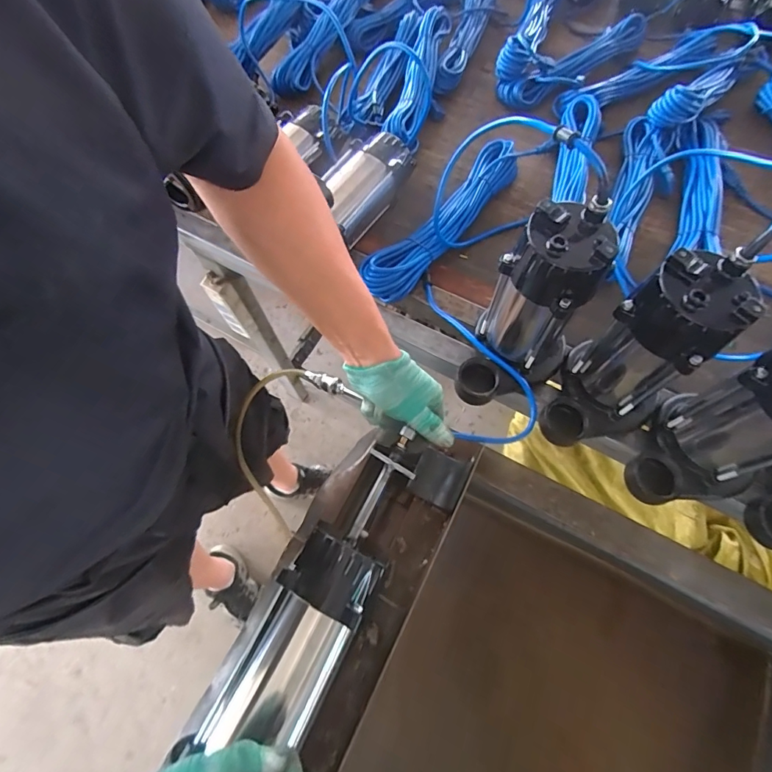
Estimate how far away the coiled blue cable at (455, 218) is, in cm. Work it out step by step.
Edge pixels: (371, 291), (515, 154)
Actual size ≈ 30.8 cm
Apparent size = √((515 − 371)² + (291 − 154)²) = 199 px
Focal length ≈ 440 px
Depth = focal length × actual size ÷ apparent size = 440 × 30.8 ÷ 199 = 68.1 cm
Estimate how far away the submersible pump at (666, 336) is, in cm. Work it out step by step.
Edge pixels: (548, 440), (748, 261)
Actual size ≈ 28.1 cm
Apparent size = √((748 − 548)² + (440 − 261)²) = 268 px
Depth = focal length × actual size ÷ apparent size = 440 × 28.1 ÷ 268 = 46.1 cm
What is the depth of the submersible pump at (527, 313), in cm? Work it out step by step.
Edge pixels: (592, 197), (482, 405)
Actual size ≈ 26.3 cm
Apparent size = √((592 − 482)² + (405 − 197)²) = 235 px
Depth = focal length × actual size ÷ apparent size = 440 × 26.3 ÷ 235 = 49.2 cm
